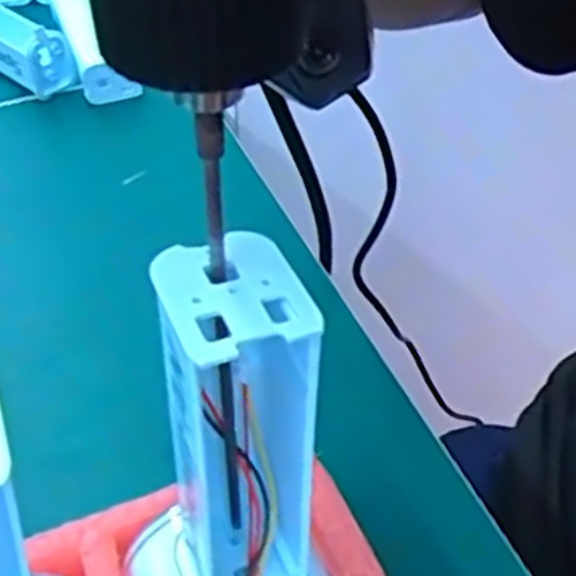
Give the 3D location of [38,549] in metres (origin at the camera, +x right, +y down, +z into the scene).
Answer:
(-0.073, 0.076, 0.259)

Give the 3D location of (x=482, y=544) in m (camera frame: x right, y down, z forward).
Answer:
(0.065, 0.085, 0.296)

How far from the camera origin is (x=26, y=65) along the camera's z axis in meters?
0.508

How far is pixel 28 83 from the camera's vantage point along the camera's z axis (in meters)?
0.516

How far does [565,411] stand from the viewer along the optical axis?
0.408m

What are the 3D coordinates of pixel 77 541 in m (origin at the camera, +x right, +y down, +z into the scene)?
(-0.062, 0.075, 0.262)

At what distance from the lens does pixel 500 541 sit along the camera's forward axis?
0.297m

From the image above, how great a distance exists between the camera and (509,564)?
29.3 centimetres

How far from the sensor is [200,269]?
0.554 ft

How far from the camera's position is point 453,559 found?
0.292 m

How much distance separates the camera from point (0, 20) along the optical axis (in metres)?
0.513

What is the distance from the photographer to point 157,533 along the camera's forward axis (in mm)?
242
